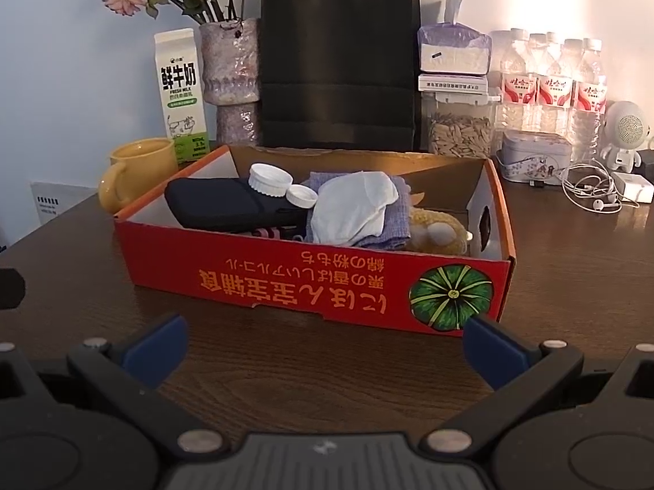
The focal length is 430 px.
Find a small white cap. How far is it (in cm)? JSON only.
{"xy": [269, 180], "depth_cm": 38.4}
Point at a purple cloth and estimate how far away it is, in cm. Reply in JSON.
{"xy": [396, 231], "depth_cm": 32.4}
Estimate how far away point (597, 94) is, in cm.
56.7
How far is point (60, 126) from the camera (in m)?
1.037
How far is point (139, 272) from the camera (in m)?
0.362
